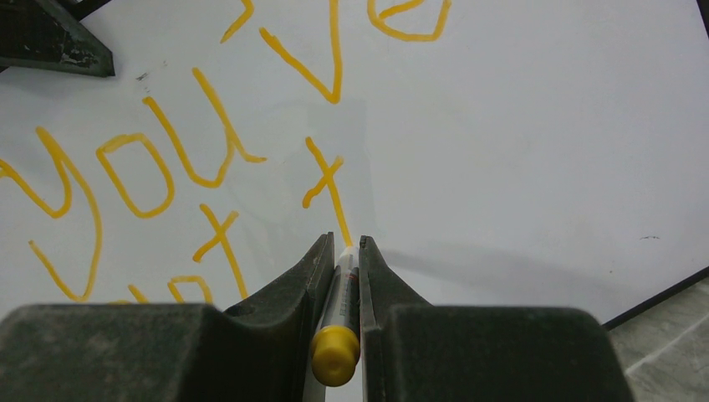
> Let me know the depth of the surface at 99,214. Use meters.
~0.184 m
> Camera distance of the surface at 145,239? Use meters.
~0.188 m
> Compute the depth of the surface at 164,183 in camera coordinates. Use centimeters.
~18.2 cm
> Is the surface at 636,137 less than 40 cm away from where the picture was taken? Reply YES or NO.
YES
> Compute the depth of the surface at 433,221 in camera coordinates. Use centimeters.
~18.5 cm
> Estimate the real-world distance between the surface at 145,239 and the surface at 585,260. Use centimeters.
~23.5 cm
